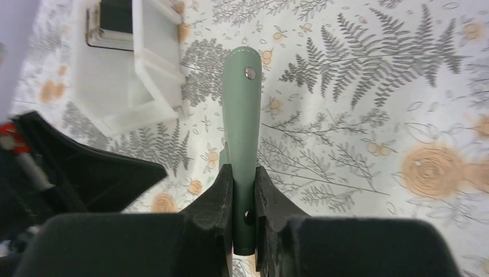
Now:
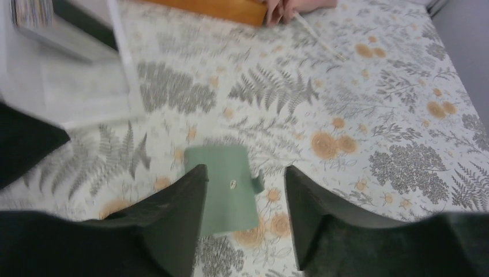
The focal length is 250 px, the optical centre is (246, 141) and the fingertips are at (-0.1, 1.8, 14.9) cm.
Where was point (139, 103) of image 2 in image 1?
[167, 108]
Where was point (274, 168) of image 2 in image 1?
[319, 195]
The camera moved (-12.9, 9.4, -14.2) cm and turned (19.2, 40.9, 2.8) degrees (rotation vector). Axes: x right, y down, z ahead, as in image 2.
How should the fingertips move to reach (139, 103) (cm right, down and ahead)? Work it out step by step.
Match in image 1: (167, 108)
Lens distortion: small
With the camera's turn undone = (167, 108) rotated by (-19.2, -40.9, -2.8) degrees = (-170, 221)
Parallax in x = -170 - 139 = -309 px
Pixels from centre = -170 - 246 = -416 px
Depth = (focal length · move right - pixels from centre · move ahead) / parallax = (250 · (-12.9) - (-416) · (-14.2)) / (-309) = (-3225 - 5907.2) / (-309) = -9132.2 / (-309) = 29.6 cm
Right of the camera = (x - centre x) · depth / focal length = (139 - 246) · 29.6 / 250 = -12.7 cm
Down from the camera = (y - centre y) · depth / focal length = (103 - 141) · 29.6 / 250 = -4.5 cm
Offset = (right, down, depth) - fingertips = (-12.7, -4.5, 29.6) - (-0.1, 1.8, 14.9) = (-12.6, -6.3, 14.7) cm
Would the fingertips close on that exact spot? no
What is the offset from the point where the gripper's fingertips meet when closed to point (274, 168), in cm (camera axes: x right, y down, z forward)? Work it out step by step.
Match in image 1: (319, 195)
Lens distortion: small
With the camera's turn undone = (319, 195) rotated by (-19.2, -40.9, -2.8) degrees = (132, 304)
Parallax in x = 132 - 274 = -142 px
Pixels from centre = 132 - 246 = -114 px
Depth = (focal length · move right - pixels from centre · move ahead) / parallax = (250 · (-12.9) - (-114) · (-14.2)) / (-142) = (-3225 - 1618.8) / (-142) = -4843.8 / (-142) = 34.1 cm
Right of the camera = (x - centre x) · depth / focal length = (274 - 246) · 34.1 / 250 = 3.8 cm
Down from the camera = (y - centre y) · depth / focal length = (168 - 141) · 34.1 / 250 = 3.7 cm
Offset = (right, down, depth) - fingertips = (3.8, 3.7, 34.1) - (-0.1, 1.8, 14.9) = (3.9, 1.9, 19.2) cm
Would the fingertips close on that exact spot? no
